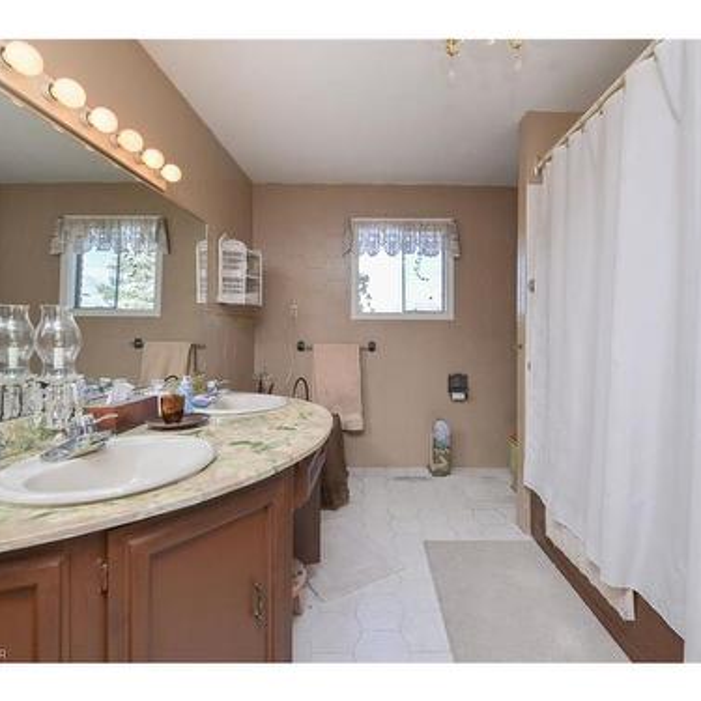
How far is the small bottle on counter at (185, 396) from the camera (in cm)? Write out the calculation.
Edges: (184, 374), (185, 413)
Physical span ≈ 16.2 cm
Apparent span = √((185 - 184)² + (413 - 374)²) = 39 px
Focal length ≈ 390 px
Depth = focal length · physical span / apparent span = 390 · 16.2 / 39 = 162.0 cm
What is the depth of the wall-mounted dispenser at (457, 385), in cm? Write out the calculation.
Edges: (457, 372), (457, 402)
Physical span ≈ 24.0 cm
Apparent span = 402 - 372 = 30 px
Depth = focal length · physical span / apparent span = 390 · 24.0 / 30 = 312.0 cm
